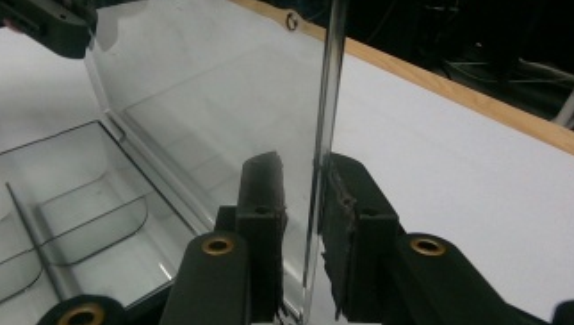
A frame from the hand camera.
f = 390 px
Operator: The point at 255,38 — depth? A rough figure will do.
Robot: 8cm, roughly.
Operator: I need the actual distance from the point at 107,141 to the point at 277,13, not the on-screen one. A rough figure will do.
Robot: roughly 19cm
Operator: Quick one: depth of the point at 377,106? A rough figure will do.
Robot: Approximately 36cm.
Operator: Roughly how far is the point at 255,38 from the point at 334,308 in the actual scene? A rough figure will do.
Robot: It's about 16cm.
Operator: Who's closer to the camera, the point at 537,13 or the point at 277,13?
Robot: The nearer one is the point at 277,13.
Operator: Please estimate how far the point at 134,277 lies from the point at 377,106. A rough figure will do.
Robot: ~25cm
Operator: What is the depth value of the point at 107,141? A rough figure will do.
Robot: It's roughly 23cm from the lens.
